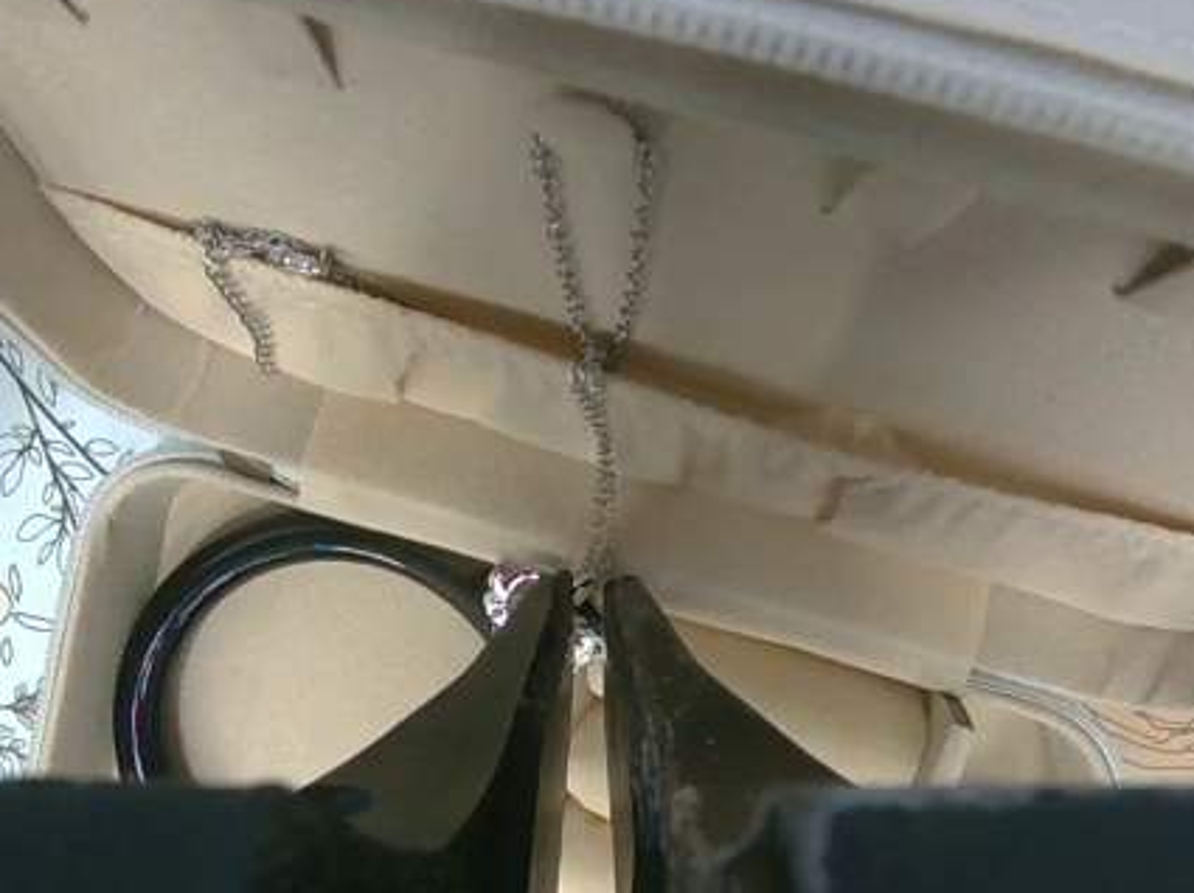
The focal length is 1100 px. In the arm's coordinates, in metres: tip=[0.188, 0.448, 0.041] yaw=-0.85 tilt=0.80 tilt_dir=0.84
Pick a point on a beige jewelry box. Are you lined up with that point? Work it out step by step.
Beige jewelry box: at (1054, 374)
Spot straight below the gripper: (616, 562)
Gap right in the image ~ 0.048 m
Gap up in the image ~ 0.030 m
Image right, in the arm's axes = (cos(yaw), sin(yaw)) = (cos(-0.85), sin(-0.85)) = (0.660, -0.751)
Image up, in the arm's axes = (-sin(yaw), cos(yaw)) = (0.751, 0.660)
Move = gap right * image right + gap up * image up = 0.048 * (0.660, -0.751) + 0.030 * (0.751, 0.660) = (0.054, -0.016) m
Target = tip + move = (0.188, 0.448) + (0.054, -0.016) = (0.242, 0.432) m
Length of the move = sqrt(0.054**2 + (-0.016)**2) = 0.056 m
Lined up (within 0.02 m)? 0.056 >= 0.02, so no
